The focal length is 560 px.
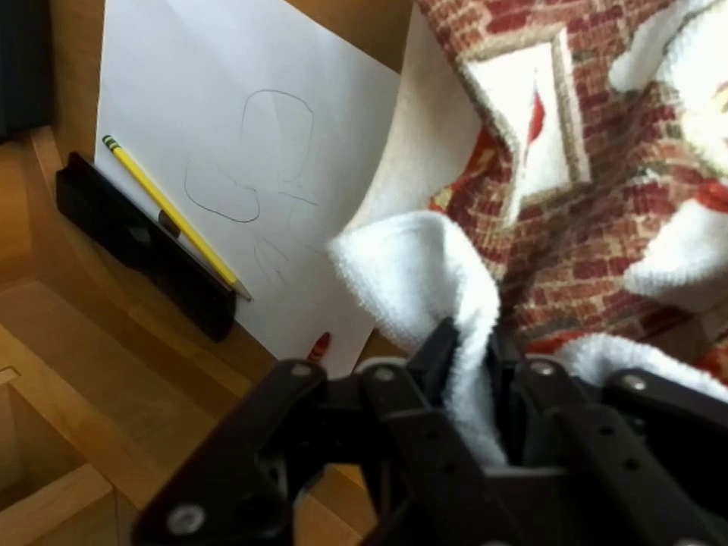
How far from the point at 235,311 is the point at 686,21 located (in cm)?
32.9

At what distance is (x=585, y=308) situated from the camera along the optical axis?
16.9 cm

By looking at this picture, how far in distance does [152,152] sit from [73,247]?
148 mm

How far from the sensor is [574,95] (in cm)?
17.7

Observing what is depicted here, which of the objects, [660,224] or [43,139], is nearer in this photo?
[660,224]

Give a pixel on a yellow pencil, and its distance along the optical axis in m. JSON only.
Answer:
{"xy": [174, 214], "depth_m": 0.409}

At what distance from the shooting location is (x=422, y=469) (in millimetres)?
88

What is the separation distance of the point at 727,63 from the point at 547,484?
0.133 m

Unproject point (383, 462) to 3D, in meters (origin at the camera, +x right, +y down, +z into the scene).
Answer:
(0.004, 0.037, 0.108)

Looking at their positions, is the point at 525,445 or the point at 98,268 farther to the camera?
the point at 98,268

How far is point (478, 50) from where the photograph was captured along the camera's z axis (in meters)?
0.172

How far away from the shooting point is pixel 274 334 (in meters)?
0.393

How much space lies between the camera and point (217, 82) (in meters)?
0.341

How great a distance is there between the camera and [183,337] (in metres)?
0.450

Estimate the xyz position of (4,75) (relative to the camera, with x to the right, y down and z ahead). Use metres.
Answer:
(-0.256, -0.141, 0.398)

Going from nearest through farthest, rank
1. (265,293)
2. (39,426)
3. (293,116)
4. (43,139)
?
(39,426), (293,116), (265,293), (43,139)

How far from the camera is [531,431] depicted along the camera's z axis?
11.7 cm

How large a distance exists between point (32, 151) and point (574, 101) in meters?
0.466
